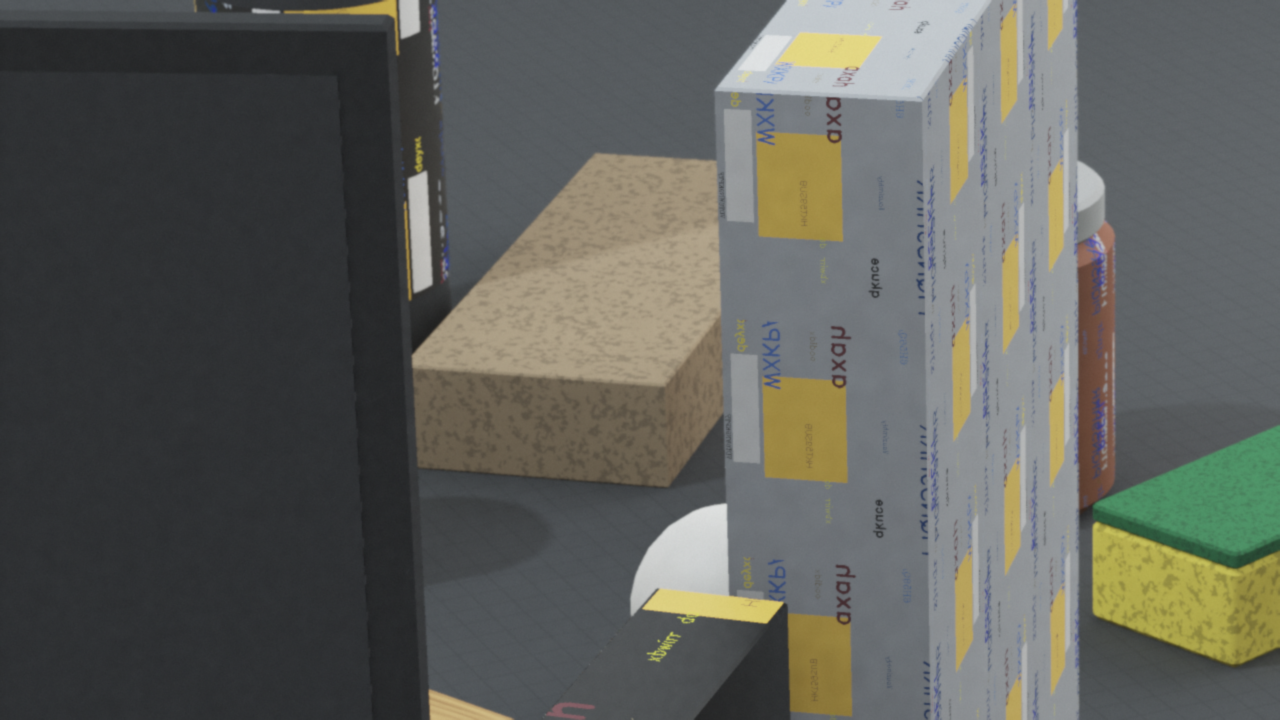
- Given the spot at <902, 536> and the box at <586, 336>, return the one closer to the camera.
- the spot at <902, 536>
- how much behind the spot at <385, 358> is the spot at <818, 89>
- 0.40 meters
- The box at <586, 336> from the spot at <818, 89>, distance?
- 0.57 meters
- Pick the nearer of the spot at <1037, 325> and the spot at <594, 432>.
- the spot at <1037, 325>
- Could you estimate how far the spot at <544, 461> is from the camera?
- 1.88 meters
- How far is the spot at <698, 551> located from the spot at <385, 358>?
- 0.72 meters
- Let me know the depth of the spot at <698, 551>.
- 1.66 meters
